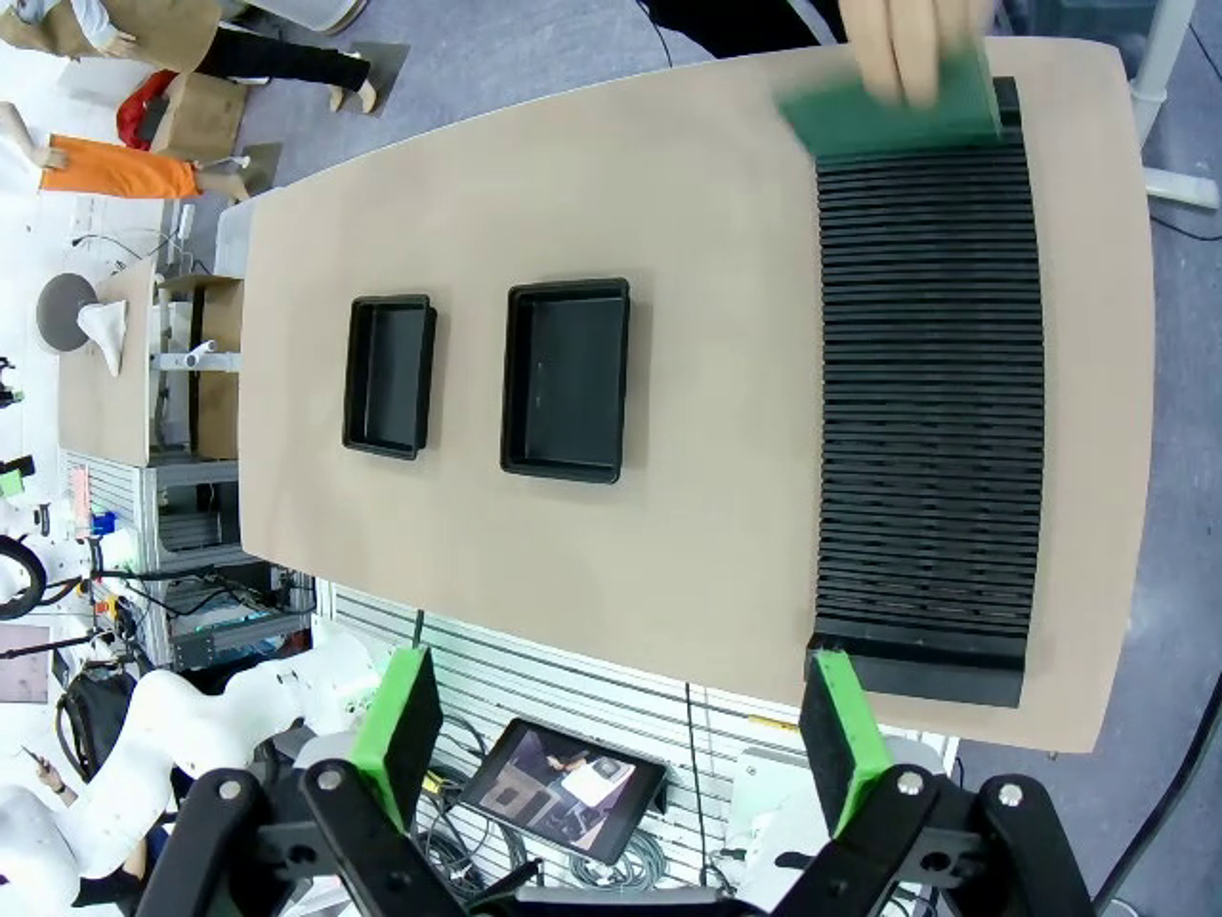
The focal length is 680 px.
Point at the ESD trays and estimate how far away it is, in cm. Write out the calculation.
Pixel: (566, 379)
Edges: (559, 479), (570, 282)
Apparent span = √((570 - 559)² + (479 - 282)²) = 197 px
True span ≈ 19.1 cm
Depth = focal length × true span / apparent span = 680 × 19.1 / 197 = 65.9 cm
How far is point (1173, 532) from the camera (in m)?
1.04
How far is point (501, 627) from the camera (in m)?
0.75
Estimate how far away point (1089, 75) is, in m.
0.39
